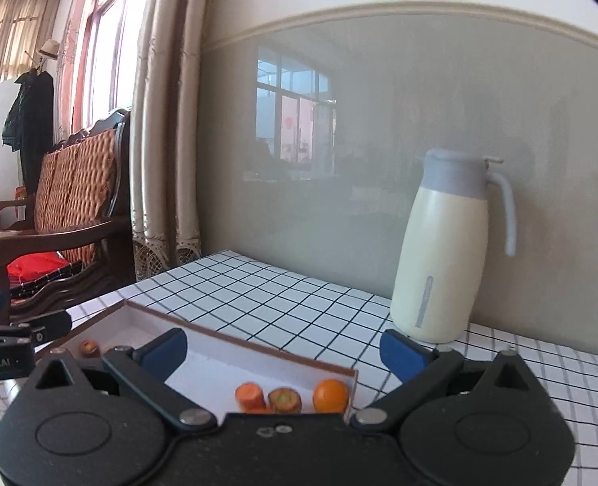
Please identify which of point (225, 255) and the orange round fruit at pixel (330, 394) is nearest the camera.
The nearer one is the orange round fruit at pixel (330, 394).
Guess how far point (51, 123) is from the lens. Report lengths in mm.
Maybe 1456 millimetres.
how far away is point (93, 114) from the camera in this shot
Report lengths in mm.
It's 1441 millimetres away.
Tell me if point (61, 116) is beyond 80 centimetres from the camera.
Yes
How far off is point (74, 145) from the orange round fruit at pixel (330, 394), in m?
Looks like 1.43 metres.
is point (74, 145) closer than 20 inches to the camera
No
